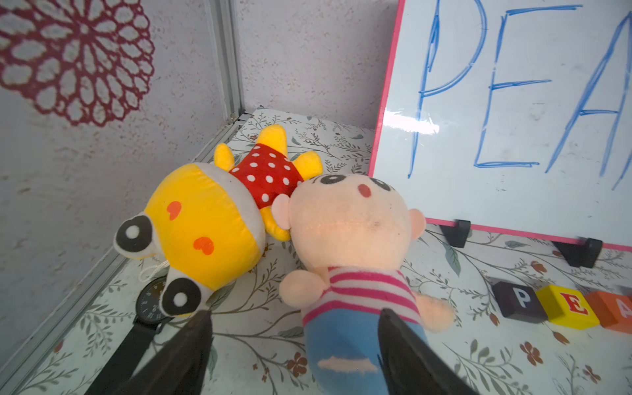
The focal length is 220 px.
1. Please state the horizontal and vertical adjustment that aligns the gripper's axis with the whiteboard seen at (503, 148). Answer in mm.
right by 223 millimeters, up by 22 millimeters
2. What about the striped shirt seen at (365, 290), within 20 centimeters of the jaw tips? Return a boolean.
true
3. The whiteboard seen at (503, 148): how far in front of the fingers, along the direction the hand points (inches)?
6.9 inches
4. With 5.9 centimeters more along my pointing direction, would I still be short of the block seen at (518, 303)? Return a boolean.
true
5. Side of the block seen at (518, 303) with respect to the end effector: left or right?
right
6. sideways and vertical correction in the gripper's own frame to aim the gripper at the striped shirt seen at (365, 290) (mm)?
right by 44 millimeters, down by 33 millimeters
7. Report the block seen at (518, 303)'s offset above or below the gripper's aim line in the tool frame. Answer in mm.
down by 90 millimeters
